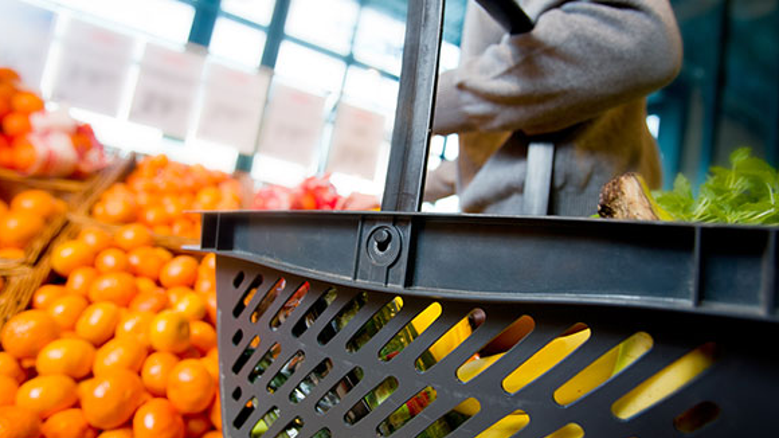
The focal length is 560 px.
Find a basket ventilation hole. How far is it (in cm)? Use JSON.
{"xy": [665, 382], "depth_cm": 28.6}
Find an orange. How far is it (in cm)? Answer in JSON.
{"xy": [4, 425], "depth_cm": 50.6}
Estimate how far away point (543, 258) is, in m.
0.27
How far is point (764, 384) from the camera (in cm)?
24.4
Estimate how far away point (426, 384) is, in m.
0.29
